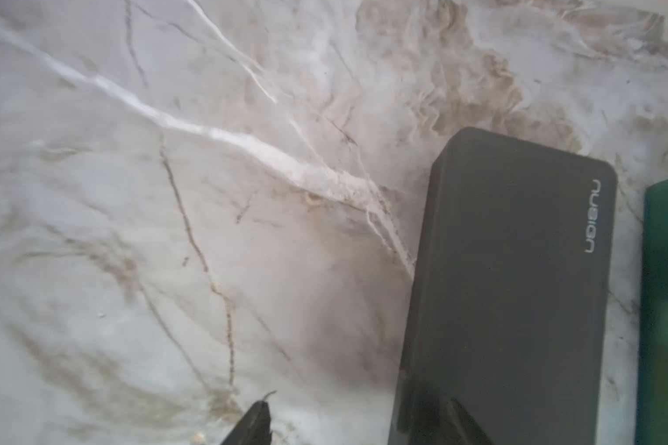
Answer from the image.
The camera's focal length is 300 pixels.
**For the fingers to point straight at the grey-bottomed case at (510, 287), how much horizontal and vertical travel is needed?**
Slide 5.3 cm right and 3.0 cm up.

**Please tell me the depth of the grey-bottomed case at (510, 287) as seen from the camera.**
Looks like 10.4 cm.

